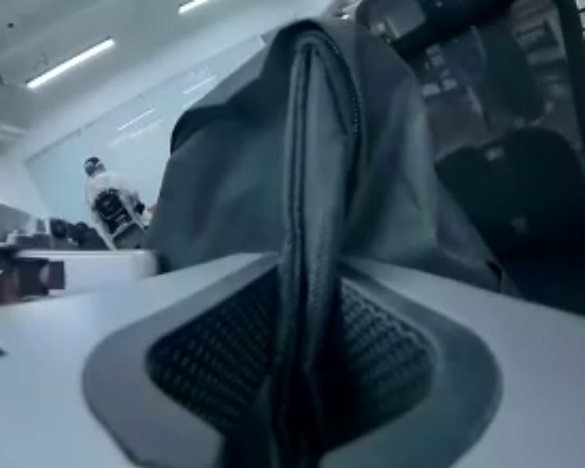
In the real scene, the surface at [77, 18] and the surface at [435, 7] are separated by 4.98 m, point to point.
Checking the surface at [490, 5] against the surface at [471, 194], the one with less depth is the surface at [490, 5].
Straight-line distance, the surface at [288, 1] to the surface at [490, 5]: 5.47 m.
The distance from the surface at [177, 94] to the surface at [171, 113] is 0.32 m.
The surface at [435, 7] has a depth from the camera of 0.49 m.
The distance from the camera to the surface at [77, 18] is 3.34 m.
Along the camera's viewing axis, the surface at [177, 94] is 4.56 m out.
